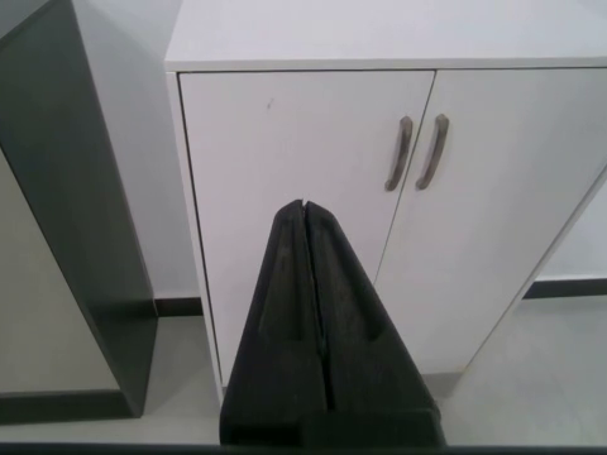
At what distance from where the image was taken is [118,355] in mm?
675

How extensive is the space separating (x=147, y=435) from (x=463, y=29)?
2.737 ft

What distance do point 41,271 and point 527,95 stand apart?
0.58 metres

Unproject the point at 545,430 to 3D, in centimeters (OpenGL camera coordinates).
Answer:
(48.2, -40.7, -86.0)

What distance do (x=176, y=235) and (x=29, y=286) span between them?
331 millimetres

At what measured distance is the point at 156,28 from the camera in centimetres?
56.5

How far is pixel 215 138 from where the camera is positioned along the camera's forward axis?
40.2 centimetres

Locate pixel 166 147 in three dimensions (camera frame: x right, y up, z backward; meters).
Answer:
(-0.234, 0.136, -0.686)

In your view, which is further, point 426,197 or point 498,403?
point 498,403

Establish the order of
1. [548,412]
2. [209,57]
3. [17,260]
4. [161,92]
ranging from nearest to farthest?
[209,57] → [17,260] → [161,92] → [548,412]

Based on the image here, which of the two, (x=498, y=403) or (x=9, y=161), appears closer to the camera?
(x=9, y=161)

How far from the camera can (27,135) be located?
16.33 inches

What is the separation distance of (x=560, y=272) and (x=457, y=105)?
2.691 feet

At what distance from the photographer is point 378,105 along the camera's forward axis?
0.41 meters

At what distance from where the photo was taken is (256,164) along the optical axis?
0.43 metres

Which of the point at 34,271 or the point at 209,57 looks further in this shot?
the point at 34,271

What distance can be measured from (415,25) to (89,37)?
0.44 m

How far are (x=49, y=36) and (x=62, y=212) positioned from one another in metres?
0.21

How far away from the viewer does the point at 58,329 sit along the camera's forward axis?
57.5cm

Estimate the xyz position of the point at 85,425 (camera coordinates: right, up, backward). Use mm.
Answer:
(-427, -387, -767)

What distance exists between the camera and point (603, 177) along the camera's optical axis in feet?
1.63

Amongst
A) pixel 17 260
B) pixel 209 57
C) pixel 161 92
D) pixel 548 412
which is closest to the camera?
pixel 209 57

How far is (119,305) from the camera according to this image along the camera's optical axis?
2.271 feet
